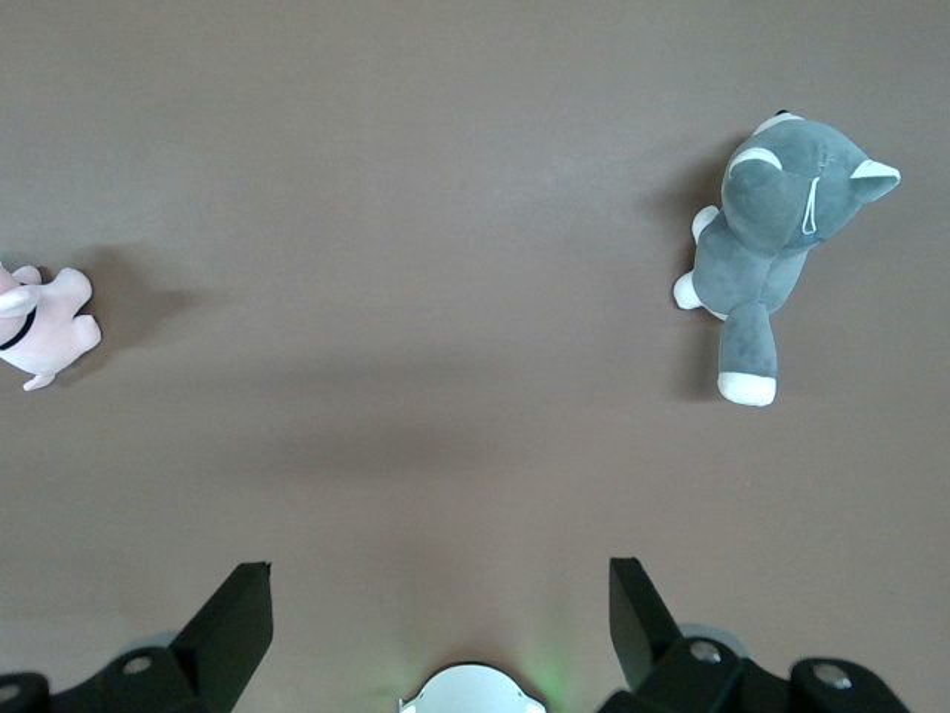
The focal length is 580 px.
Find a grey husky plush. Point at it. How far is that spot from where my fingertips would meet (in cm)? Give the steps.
Where the fingertips would meet: pixel (440, 568), depth ≈ 16.4 cm
Grey husky plush: pixel (796, 181), depth ≈ 47.1 cm
Ahead = object depth - fingertip depth = 47.1 - 16.4 = 30.7 cm
Right of the fingertips ≈ 27.3 cm
Down from the fingertips ≈ -20.6 cm
Distance = √(ahead² + right² + down²) = √(30.7² + 27.3² + (-20.6)²) = 46.0 cm
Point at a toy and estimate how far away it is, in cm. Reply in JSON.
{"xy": [45, 337], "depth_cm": 61.3}
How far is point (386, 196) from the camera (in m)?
0.633
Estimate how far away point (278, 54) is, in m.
0.611
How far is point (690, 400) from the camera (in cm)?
66.1
